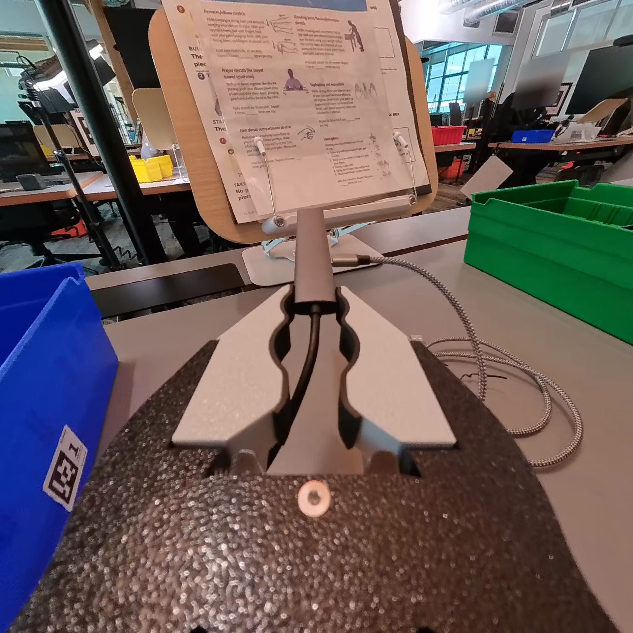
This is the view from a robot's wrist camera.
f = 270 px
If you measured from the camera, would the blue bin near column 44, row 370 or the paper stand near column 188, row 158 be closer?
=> The blue bin.
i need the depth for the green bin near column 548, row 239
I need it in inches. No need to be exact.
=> 12 inches.
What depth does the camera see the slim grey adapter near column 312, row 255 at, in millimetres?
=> 152 millimetres.
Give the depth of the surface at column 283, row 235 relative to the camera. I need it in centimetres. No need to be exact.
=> 31 centimetres.
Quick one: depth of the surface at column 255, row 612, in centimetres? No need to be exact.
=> 4 centimetres.
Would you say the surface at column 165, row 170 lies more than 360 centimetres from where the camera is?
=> No.
